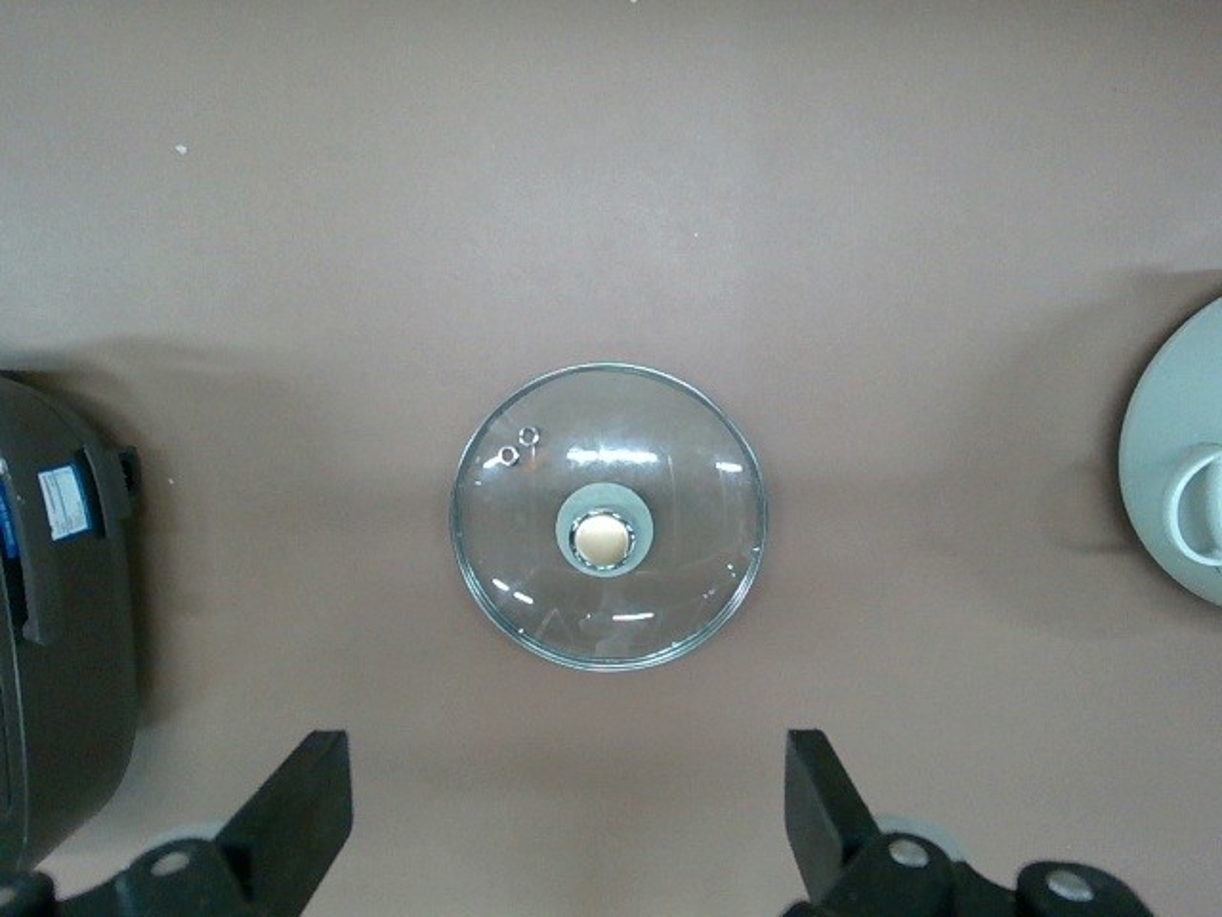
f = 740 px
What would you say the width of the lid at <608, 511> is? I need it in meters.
around 0.237 m
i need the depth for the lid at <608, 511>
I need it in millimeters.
around 524 mm
